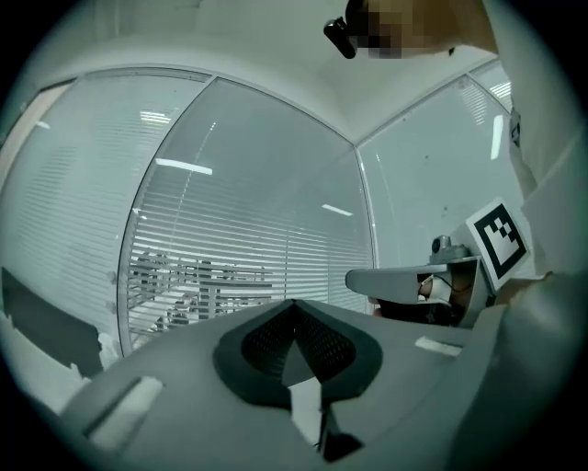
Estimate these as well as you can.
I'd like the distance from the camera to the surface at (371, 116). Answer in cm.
96.1 cm
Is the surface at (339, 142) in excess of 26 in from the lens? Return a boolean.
true
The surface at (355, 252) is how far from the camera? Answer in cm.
78.5 cm
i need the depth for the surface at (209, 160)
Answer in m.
0.456 m
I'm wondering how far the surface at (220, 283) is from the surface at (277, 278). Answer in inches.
8.1 in
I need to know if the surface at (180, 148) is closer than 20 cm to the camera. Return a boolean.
false
